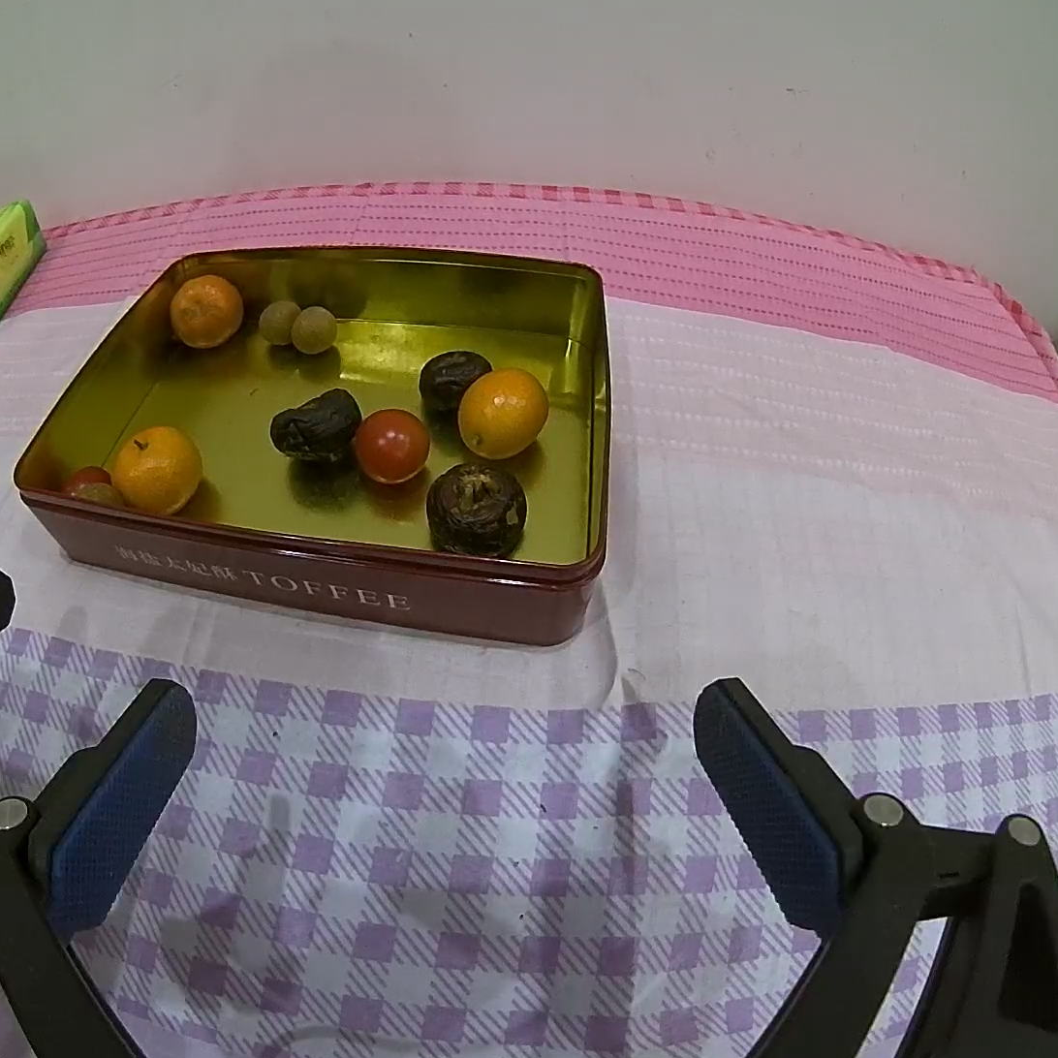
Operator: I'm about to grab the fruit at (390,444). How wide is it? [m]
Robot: The fruit at (390,444): about 0.031 meters.
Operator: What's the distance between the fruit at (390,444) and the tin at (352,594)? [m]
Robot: About 0.068 meters, straight-line.
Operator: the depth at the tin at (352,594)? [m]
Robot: Depth: 0.202 meters.
